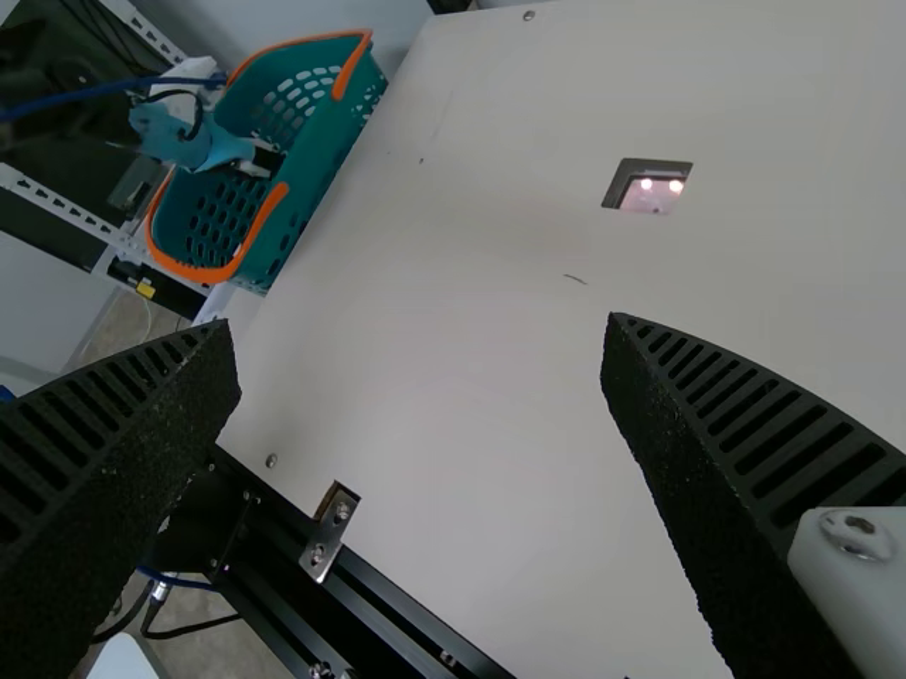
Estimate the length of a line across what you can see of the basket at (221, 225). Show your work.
Physical size ≈ 39.2 cm
Edge pixels: (190, 279), (335, 34)
Apparent size = √((335 - 190)² + (279 - 34)²) = 285 px
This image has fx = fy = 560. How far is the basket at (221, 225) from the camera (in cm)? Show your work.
Depth = focal length · physical size / apparent size = 560 · 39.2 / 285 = 77.0 cm
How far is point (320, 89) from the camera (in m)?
0.853
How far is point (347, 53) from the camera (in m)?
0.765
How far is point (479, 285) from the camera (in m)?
0.511
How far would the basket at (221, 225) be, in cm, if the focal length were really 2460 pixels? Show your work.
Depth = focal length · physical size / apparent size = 2460 · 39.2 / 285 = 338.4 cm
